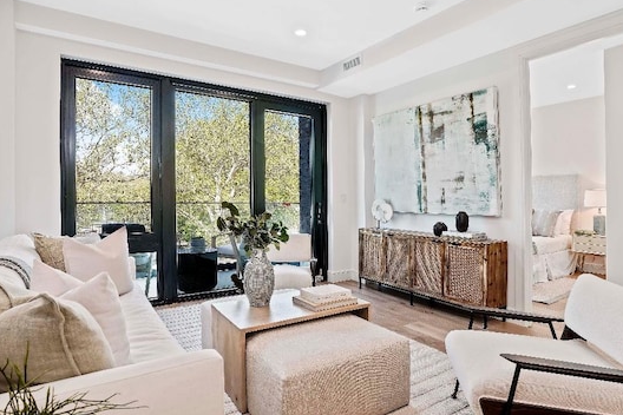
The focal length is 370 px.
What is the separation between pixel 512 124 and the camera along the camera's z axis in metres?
3.44

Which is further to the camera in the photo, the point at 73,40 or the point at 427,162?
the point at 427,162

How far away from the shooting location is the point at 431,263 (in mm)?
3799

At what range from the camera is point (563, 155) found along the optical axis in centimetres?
601

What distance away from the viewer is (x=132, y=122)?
383cm

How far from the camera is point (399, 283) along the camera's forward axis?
416 cm

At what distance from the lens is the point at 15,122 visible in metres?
3.17

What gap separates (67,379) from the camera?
1.10 m

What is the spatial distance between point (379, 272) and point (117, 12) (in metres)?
3.72

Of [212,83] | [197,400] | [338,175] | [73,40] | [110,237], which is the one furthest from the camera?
[338,175]

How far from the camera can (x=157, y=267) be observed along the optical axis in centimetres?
399

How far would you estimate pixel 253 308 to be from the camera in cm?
238

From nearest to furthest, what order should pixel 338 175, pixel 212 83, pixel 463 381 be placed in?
pixel 463 381 → pixel 212 83 → pixel 338 175

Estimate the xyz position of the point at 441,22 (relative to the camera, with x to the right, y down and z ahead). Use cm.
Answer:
(113, -160, 316)

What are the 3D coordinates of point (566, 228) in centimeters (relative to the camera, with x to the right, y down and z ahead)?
(399, 32, 576)

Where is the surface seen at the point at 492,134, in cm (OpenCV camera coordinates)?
(177, -71, 357)

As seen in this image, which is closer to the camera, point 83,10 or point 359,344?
point 359,344

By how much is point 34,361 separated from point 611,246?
13.0 feet

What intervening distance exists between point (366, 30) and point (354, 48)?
0.49 m

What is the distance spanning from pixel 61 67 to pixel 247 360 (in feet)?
10.6

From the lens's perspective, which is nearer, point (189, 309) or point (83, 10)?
point (83, 10)

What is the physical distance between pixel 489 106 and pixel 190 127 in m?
3.14

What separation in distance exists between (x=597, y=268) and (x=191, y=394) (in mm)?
6208
